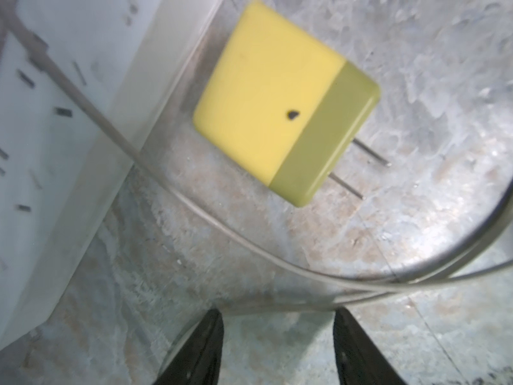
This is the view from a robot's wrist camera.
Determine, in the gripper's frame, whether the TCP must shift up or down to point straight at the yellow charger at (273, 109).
up
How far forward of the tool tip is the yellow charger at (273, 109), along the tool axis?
1 centimeter
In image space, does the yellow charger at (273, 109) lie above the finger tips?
yes
